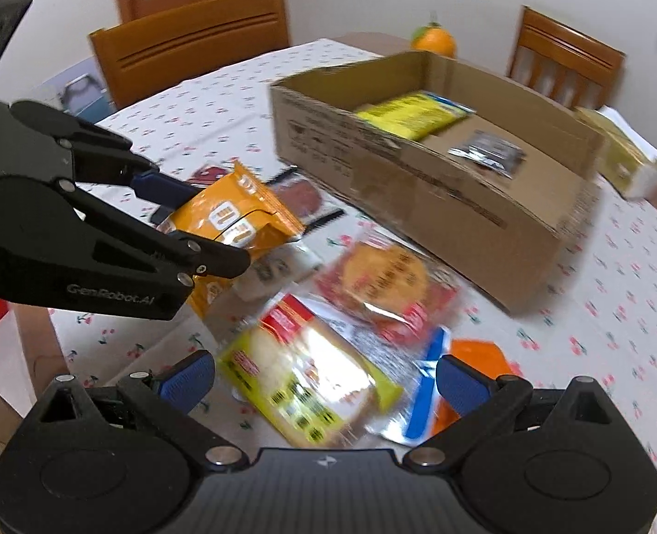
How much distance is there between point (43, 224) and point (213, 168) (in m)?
0.215

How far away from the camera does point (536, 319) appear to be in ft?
0.688

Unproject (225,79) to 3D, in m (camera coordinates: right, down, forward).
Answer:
(-0.159, -0.291, 0.459)

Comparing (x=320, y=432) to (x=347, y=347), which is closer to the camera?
(x=320, y=432)

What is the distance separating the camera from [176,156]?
1.069 ft

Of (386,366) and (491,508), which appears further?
(386,366)

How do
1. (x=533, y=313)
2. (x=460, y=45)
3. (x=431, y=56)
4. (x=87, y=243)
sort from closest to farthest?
1. (x=87, y=243)
2. (x=533, y=313)
3. (x=431, y=56)
4. (x=460, y=45)

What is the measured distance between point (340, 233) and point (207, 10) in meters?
0.554

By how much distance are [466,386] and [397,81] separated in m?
0.371

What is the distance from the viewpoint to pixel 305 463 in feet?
0.177

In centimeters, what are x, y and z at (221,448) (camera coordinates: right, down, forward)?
(-2.1, 3.5, 5.7)

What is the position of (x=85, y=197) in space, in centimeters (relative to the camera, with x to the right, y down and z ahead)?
(-9.1, -2.7, 10.3)

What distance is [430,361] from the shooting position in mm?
184

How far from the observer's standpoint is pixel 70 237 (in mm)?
86

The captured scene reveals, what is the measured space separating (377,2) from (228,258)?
5.188 feet

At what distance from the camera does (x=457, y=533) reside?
0.035m

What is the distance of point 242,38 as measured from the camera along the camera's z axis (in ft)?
1.791

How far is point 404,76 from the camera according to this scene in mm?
368

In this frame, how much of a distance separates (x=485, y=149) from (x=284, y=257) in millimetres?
208

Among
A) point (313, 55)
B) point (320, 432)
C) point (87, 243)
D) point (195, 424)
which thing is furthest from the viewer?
point (313, 55)

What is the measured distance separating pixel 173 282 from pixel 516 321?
0.689 feet

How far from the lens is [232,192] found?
19.3 centimetres

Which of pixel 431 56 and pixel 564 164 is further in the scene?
pixel 431 56
